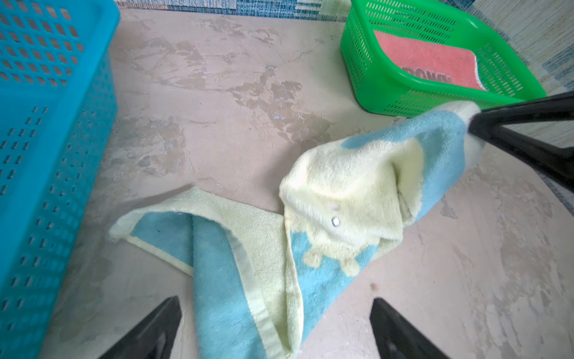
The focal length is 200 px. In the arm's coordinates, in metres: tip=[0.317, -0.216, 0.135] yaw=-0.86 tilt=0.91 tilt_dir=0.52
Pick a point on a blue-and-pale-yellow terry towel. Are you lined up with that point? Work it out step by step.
Blue-and-pale-yellow terry towel: pixel (272, 266)
Spot straight below the gripper: (245, 279)
Gap right in the image ≈ 0.030 m
Gap up in the image ≈ 0.011 m
Image right, in the arm's axes = (cos(yaw), sin(yaw)) = (cos(-0.86), sin(-0.86)) = (0.652, -0.758)
Image up, in the arm's axes = (-sin(yaw), cos(yaw)) = (0.758, 0.652)
Move = gap right × image right + gap up × image up = 0.030 × (0.652, -0.758) + 0.011 × (0.758, 0.652) = (0.028, -0.016) m
Target = tip + move = (0.317, -0.216) + (0.028, -0.016) = (0.345, -0.232) m
Distance to move = √(0.028² + (-0.016)²) = 0.032 m
Lined up (within 0.02 m)? 0.032 ≥ 0.02, so no
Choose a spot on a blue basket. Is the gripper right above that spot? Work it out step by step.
Blue basket: pixel (58, 109)
Spot straight below the gripper: (245, 279)
Gap right in the image ≈ -0.135 m
Gap up in the image ≈ 0.098 m
Image right, in the arm's axes = (cos(yaw), sin(yaw)) = (cos(-0.86), sin(-0.86)) = (0.652, -0.758)
Image up, in the arm's axes = (-sin(yaw), cos(yaw)) = (0.758, 0.652)
Move = gap right × image right + gap up × image up = -0.135 × (0.652, -0.758) + 0.098 × (0.758, 0.652) = (-0.014, 0.166) m
Target = tip + move = (0.317, -0.216) + (-0.014, 0.166) = (0.303, -0.050) m
Distance to move = √((-0.014)² + 0.166²) = 0.167 m
Lined up (within 0.02 m)? 0.167 ≥ 0.02, so no
